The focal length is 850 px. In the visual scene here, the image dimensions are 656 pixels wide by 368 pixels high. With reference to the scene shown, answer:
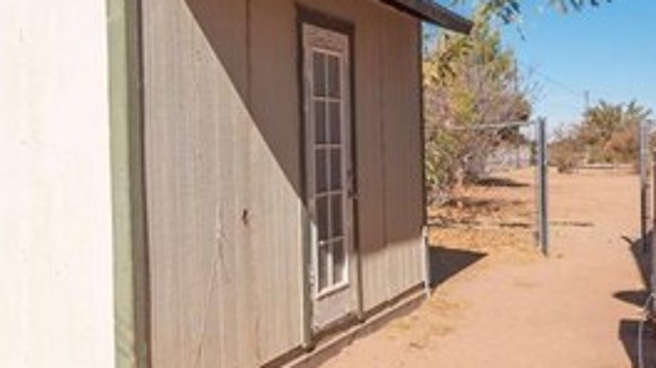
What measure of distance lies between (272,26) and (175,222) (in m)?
1.73

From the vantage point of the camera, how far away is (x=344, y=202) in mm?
6717

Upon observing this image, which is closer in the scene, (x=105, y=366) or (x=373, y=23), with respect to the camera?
(x=105, y=366)

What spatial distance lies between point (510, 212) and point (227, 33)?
13539 mm

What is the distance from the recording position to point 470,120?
731 inches

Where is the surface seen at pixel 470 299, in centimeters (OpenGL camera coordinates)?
(137, -114, -886)

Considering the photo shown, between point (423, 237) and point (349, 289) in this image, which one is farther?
point (423, 237)

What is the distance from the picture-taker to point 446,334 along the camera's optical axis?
23.9 feet

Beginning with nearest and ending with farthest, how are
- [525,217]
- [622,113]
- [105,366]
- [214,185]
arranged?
[105,366] < [214,185] < [525,217] < [622,113]

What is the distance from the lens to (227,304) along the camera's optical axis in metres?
4.89

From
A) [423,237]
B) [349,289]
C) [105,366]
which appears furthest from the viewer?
[423,237]

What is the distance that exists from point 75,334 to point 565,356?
155 inches

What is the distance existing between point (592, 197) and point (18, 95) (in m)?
19.2

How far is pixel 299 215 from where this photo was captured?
19.1 ft

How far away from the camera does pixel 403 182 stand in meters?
8.07

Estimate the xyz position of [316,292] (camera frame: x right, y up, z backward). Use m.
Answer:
(-0.10, -0.76, -6.16)

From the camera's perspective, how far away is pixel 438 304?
8.51 metres

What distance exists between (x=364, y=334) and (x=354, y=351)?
1.52 ft

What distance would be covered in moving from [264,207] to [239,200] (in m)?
0.34

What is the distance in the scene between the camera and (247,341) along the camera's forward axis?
5110mm

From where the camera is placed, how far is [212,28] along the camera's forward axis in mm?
4742

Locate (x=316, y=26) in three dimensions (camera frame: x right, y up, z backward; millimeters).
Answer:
(-94, 1148, -6217)

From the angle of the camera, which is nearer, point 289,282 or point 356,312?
point 289,282
